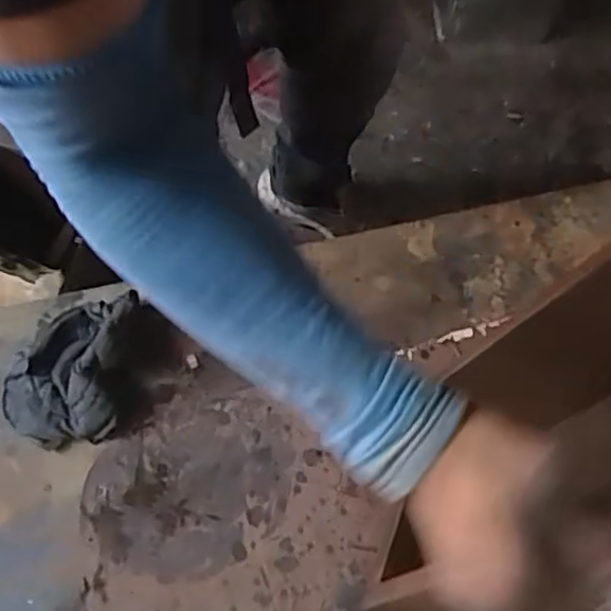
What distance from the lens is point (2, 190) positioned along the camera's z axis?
1.016m

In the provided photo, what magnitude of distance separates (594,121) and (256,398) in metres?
1.094

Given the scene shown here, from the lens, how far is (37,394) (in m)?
0.653

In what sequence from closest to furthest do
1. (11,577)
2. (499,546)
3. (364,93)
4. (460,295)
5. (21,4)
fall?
(21,4) < (499,546) < (11,577) < (460,295) < (364,93)

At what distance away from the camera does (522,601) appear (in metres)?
0.310

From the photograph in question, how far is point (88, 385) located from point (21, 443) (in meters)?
0.093

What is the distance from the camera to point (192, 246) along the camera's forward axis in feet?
1.082

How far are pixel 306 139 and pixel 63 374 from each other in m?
0.477

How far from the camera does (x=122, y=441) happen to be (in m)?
0.645

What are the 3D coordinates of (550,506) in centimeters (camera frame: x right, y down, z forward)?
(11.8, 9.7, 31.8)

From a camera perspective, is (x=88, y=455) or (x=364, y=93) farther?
(x=364, y=93)

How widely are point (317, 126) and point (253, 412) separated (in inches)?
16.68

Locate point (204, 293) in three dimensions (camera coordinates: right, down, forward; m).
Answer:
(-0.051, -0.006, 0.334)

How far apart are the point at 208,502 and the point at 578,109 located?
1208 mm

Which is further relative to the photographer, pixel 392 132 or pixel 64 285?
pixel 392 132

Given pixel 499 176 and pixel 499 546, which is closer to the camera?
pixel 499 546

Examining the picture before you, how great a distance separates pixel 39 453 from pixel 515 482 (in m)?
0.491

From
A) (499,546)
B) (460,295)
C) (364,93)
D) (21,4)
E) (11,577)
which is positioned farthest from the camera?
(364,93)

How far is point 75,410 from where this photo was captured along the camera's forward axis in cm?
63.7

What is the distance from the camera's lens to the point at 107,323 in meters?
0.663

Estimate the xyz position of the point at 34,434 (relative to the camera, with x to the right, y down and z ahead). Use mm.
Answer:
(-271, 129, 638)

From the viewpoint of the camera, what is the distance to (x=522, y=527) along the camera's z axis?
1.032ft

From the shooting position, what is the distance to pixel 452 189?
1370 mm
